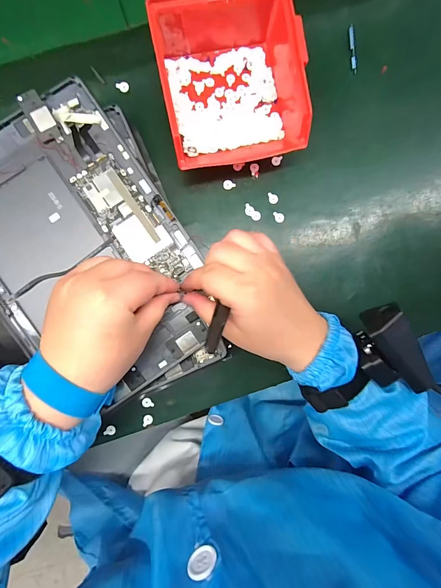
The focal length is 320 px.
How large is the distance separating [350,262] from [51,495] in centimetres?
33.8

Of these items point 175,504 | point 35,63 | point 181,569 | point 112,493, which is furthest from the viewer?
point 112,493

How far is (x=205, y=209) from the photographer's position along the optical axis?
12.88 inches

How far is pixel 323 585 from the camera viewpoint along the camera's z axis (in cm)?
18.7

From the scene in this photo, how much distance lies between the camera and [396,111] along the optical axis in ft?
1.12

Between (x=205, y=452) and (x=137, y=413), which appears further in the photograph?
(x=205, y=452)

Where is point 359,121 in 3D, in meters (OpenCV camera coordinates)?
(0.149, -0.185, 0.339)

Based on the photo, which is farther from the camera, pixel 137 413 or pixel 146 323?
pixel 137 413

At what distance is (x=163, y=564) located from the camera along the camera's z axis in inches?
8.00

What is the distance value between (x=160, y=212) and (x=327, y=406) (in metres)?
0.22

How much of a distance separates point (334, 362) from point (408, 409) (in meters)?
0.09

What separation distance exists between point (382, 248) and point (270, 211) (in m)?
0.12

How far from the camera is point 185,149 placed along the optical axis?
0.31 m

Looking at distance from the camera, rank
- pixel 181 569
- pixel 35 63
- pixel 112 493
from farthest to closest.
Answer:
1. pixel 112 493
2. pixel 35 63
3. pixel 181 569

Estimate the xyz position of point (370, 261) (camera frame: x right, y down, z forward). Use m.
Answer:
(0.159, -0.034, 0.336)

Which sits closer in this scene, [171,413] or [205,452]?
[171,413]

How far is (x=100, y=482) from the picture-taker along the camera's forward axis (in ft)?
1.37

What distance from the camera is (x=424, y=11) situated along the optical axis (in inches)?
13.19

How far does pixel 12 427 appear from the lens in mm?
194

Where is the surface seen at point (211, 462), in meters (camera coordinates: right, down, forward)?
(-0.010, 0.193, 0.363)

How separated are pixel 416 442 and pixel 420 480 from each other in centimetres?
2.8

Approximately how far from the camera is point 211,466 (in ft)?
1.18

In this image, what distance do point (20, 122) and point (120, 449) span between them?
445 mm
